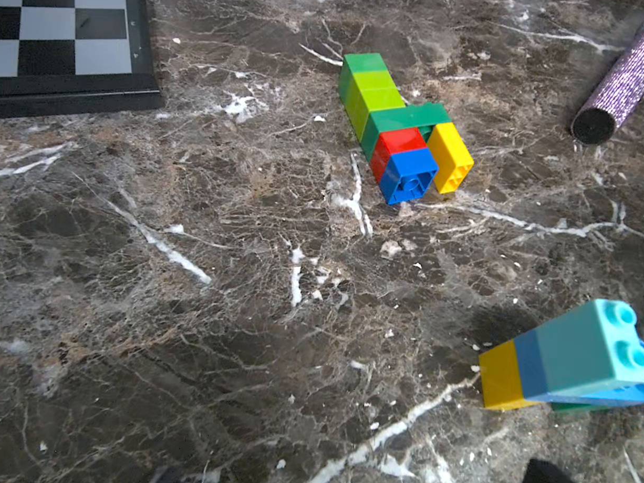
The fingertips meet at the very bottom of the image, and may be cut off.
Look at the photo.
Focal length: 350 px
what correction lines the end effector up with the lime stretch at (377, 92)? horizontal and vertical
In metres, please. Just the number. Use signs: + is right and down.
(0.024, -0.084)
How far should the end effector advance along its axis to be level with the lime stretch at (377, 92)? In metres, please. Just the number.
0.239
